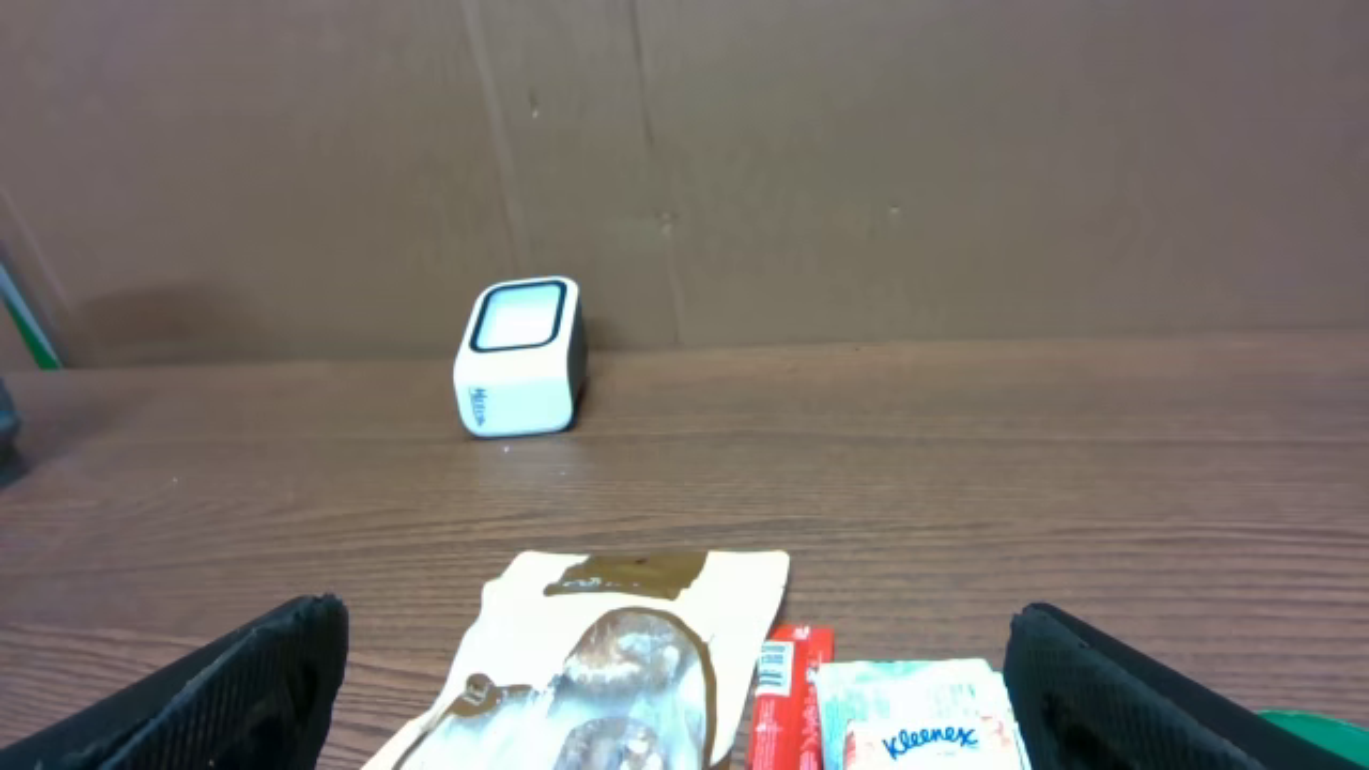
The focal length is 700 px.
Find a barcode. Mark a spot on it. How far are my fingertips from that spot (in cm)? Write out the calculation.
Where the fingertips would meet: pixel (676, 637), depth ≈ 9.5 cm
Barcode: pixel (777, 651), depth ≈ 30.8 cm
Forward = object depth - fingertip depth = 30.8 - 9.5 = 21.3 cm
Right of the fingertips ≈ 4.4 cm
Down from the fingertips ≈ 8.5 cm
Total distance = √(forward² + right² + down²) = √(21.3² + 4.4² + 8.5²) = 23.4 cm
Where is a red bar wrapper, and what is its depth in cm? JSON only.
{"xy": [786, 734], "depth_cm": 27.0}
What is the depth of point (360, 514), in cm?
47.0
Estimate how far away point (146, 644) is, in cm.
37.8
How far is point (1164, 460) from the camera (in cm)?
40.8
